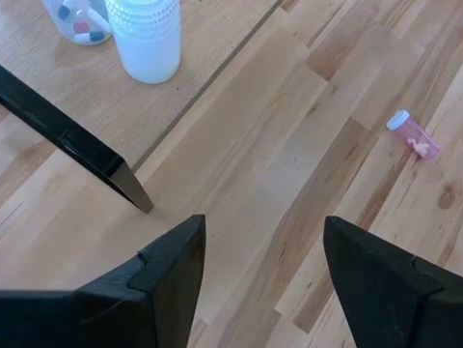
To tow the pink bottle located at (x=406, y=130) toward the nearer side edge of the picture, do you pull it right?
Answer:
Yes.
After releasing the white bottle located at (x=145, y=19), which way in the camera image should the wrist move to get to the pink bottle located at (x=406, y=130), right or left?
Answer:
Right.
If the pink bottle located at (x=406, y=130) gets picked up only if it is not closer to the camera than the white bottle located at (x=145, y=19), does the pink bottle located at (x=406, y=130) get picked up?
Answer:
Yes.
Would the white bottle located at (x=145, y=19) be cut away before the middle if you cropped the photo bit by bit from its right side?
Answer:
No.
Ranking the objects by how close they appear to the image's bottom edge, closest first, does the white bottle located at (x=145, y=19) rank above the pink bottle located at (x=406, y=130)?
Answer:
No.
